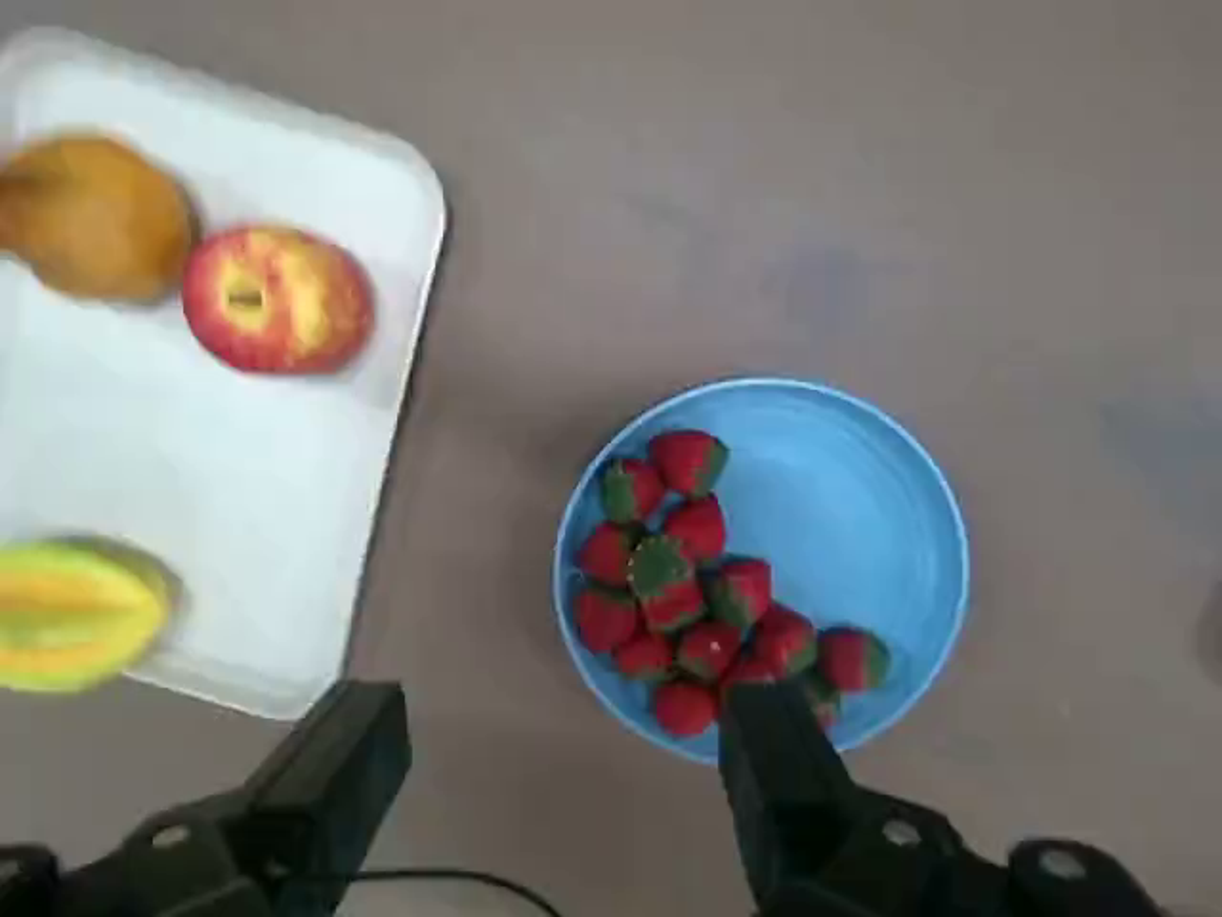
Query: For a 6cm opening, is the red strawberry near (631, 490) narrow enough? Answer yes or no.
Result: Yes
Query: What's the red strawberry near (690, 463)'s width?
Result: ~3.6cm
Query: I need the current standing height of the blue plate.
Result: ~2.6cm
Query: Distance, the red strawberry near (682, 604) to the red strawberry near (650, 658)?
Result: ~3.2cm
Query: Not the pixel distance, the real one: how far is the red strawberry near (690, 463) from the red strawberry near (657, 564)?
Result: ~4.9cm
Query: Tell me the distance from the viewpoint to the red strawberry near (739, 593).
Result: ~34.8cm
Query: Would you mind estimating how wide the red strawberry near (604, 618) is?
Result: ~3.0cm
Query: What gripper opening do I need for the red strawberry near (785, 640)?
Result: ~3.1cm
